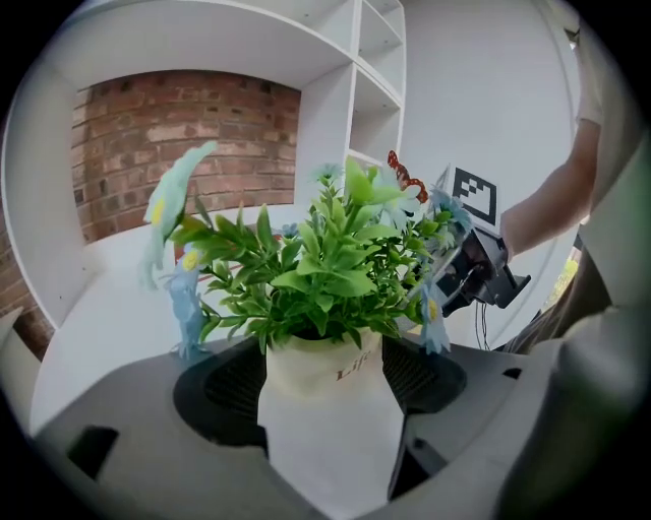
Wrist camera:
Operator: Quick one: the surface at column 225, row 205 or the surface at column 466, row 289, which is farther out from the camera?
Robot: the surface at column 225, row 205
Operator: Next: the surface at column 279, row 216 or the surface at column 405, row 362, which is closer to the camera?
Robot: the surface at column 405, row 362
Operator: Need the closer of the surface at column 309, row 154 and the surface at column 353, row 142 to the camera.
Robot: the surface at column 309, row 154
